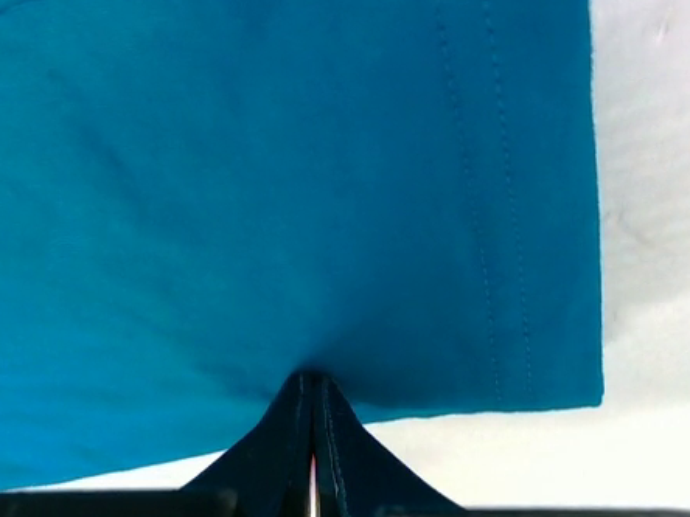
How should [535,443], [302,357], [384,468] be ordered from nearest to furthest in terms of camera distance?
[384,468], [302,357], [535,443]

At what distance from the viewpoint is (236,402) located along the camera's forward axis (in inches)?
5.86

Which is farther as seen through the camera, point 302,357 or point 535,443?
point 535,443

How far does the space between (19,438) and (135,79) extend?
11.9cm

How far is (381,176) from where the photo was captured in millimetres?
109

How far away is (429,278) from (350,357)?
0.028 m

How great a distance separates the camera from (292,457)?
0.292ft

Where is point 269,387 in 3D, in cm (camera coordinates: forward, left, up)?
(14.4, 1.8, -3.1)

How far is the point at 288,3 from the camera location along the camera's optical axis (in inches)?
3.59

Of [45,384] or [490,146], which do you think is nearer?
[490,146]

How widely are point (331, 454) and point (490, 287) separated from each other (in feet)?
0.167

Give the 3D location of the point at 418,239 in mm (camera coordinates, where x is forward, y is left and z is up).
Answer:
(117, -14, 3)

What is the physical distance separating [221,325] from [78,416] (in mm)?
57

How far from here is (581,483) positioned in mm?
173

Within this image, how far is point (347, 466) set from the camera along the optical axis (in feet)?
0.279

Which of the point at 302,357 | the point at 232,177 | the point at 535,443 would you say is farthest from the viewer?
the point at 535,443

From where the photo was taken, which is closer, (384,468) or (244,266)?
(384,468)

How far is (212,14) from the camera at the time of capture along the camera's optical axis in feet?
0.302

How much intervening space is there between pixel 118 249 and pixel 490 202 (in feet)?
0.236

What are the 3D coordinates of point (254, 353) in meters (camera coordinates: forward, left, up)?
(0.138, 0.021, -0.022)

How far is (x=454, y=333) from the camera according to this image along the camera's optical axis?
0.132 m

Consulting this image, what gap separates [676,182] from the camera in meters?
0.111
